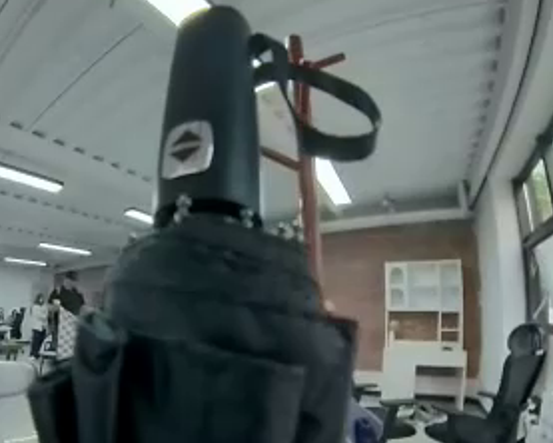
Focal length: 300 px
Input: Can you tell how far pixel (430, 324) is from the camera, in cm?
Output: 417.5 cm or so.
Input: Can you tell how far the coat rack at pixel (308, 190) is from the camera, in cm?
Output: 51.9 cm or so.
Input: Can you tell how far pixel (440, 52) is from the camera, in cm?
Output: 211.3 cm or so.
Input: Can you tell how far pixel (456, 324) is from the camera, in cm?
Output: 400.7 cm or so.
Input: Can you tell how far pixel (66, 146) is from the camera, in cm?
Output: 282.4 cm or so.
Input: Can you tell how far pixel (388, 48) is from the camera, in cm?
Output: 211.3 cm or so.
